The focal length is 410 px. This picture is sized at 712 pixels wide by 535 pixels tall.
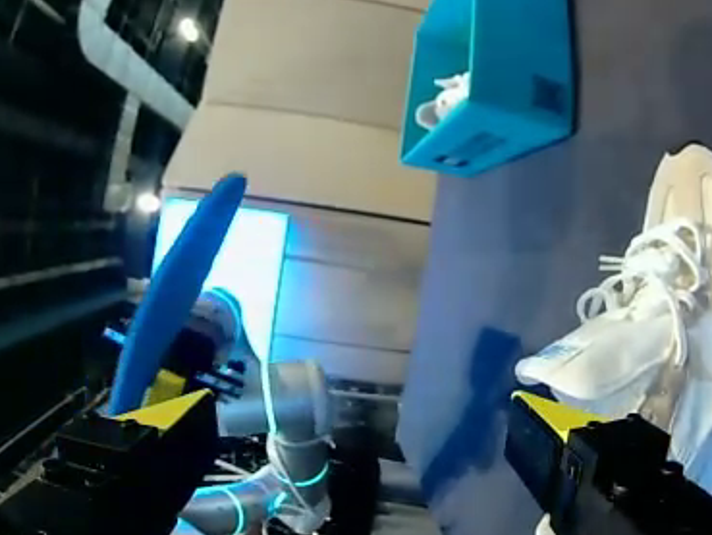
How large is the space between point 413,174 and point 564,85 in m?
1.803

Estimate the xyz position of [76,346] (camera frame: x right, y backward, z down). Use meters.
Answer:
(-4.231, -5.015, 1.239)

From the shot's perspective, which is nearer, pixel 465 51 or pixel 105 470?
pixel 105 470

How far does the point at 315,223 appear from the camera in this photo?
6.586ft

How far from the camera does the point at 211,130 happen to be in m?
2.109

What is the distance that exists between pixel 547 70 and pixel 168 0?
6.652 m

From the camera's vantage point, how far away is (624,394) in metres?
0.157

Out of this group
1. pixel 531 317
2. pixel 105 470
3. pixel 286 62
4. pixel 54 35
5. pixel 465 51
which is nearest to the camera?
pixel 105 470

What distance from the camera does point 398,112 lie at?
229.2cm

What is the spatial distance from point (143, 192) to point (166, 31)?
8.516ft

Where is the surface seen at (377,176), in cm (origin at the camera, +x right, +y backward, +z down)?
(11.3, -213.9, -48.6)

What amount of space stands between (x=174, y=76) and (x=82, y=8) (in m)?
2.235

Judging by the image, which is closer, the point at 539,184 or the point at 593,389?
the point at 593,389

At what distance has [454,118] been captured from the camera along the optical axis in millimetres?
457

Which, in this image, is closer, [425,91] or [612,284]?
[612,284]

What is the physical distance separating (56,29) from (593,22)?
523.9 centimetres

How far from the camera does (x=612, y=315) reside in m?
0.195

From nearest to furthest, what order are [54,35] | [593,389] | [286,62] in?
1. [593,389]
2. [286,62]
3. [54,35]

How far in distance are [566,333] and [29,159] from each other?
5254mm

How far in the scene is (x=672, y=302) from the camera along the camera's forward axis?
163 millimetres

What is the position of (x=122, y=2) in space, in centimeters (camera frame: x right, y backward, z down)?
(-316.5, -391.7, -349.4)

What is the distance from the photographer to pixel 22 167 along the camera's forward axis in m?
3.400

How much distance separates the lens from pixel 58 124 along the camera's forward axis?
3.798 meters
